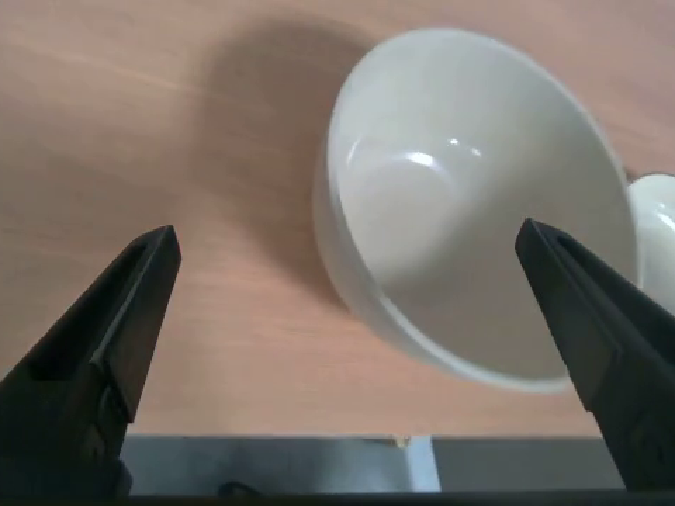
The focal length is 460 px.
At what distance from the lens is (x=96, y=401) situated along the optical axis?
0.255ft

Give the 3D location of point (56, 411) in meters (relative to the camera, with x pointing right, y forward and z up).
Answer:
(-0.044, 0.069, -0.025)

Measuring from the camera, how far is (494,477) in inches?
29.81

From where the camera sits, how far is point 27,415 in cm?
6.8

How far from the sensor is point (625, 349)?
8.5cm

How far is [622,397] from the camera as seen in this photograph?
86 millimetres

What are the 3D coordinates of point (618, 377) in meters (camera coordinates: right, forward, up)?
(0.052, 0.087, -0.023)

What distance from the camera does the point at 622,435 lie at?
0.086m

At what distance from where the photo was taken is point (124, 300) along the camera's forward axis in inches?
3.64

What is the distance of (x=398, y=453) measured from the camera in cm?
101.5

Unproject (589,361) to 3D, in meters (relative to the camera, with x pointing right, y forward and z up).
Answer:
(0.052, 0.095, -0.022)

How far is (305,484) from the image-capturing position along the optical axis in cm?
91.5
